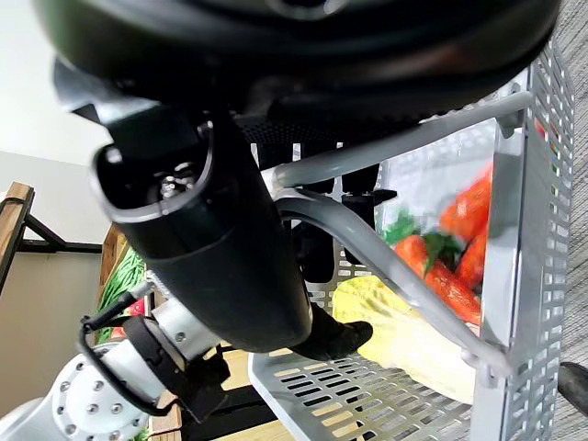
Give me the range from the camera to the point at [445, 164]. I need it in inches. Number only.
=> 13
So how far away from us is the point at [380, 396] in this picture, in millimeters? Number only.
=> 285
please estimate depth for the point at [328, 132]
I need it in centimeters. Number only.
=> 7
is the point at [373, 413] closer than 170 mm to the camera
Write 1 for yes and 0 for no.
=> 0
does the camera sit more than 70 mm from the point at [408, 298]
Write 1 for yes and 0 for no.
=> 1
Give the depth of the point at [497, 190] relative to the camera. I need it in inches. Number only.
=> 6
